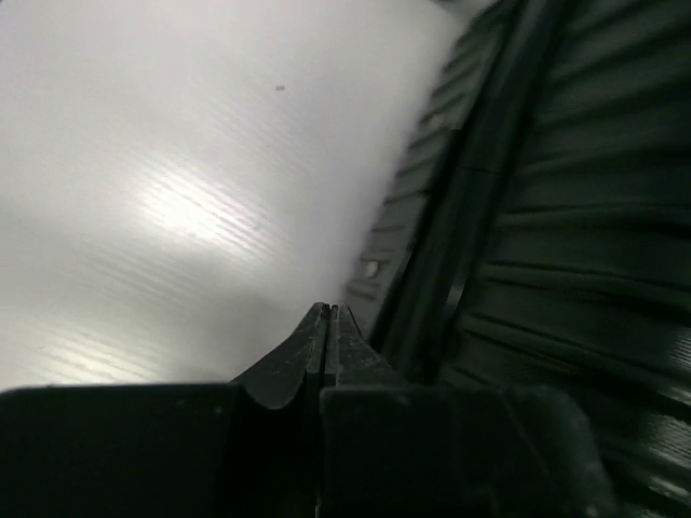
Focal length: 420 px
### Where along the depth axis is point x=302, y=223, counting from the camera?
about 275 millimetres

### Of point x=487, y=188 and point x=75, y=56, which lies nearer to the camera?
point x=487, y=188

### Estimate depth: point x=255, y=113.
about 265 millimetres

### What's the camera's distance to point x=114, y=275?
about 244 millimetres

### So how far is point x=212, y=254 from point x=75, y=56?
about 133 millimetres

